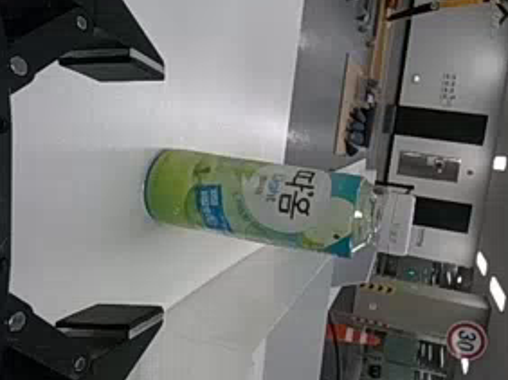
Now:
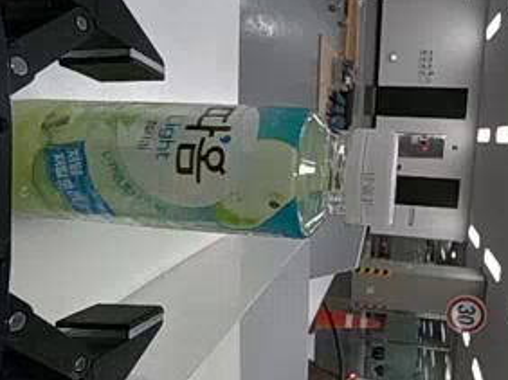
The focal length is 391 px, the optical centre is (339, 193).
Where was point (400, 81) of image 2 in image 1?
[422, 103]
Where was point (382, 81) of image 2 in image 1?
[404, 101]
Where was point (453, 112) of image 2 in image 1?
[471, 137]
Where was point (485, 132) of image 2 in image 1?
[501, 160]
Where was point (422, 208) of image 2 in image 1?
[432, 229]
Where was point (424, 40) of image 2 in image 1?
[448, 65]
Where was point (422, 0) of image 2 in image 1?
[450, 26]
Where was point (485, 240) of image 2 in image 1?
[492, 268]
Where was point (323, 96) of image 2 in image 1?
[345, 112]
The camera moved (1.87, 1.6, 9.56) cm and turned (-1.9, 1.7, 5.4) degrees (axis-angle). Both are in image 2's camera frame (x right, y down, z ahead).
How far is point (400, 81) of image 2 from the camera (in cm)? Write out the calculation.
In image 1: (422, 103)
Lens distortion: small
Corrected for the turn = (422, 103) rotated by (1.9, -1.7, -5.4) degrees = (401, 83)
Shift in y = 83 - 81 = 2 px, too small to triangulate
Depth by eye ≈ 1084.6 cm
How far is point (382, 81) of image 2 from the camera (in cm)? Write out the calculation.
In image 1: (404, 101)
Lens distortion: small
Corrected for the turn = (404, 101) rotated by (1.9, -1.7, -5.4) degrees = (383, 82)
Shift in x = 383 - 382 = 1 px, too small to triangulate
Depth by eye ≈ 1096.5 cm
